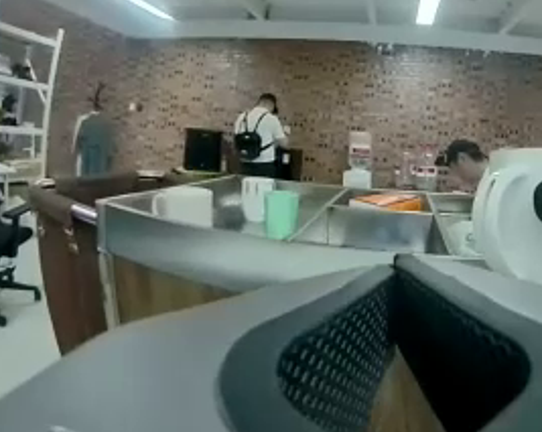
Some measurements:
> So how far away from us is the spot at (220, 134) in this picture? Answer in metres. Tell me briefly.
Maybe 3.64 meters.
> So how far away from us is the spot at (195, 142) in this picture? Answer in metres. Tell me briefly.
Maybe 3.65 meters.
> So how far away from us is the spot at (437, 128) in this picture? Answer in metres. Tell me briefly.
Maybe 3.12 meters.
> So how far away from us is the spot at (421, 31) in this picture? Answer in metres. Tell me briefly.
Maybe 2.85 meters.
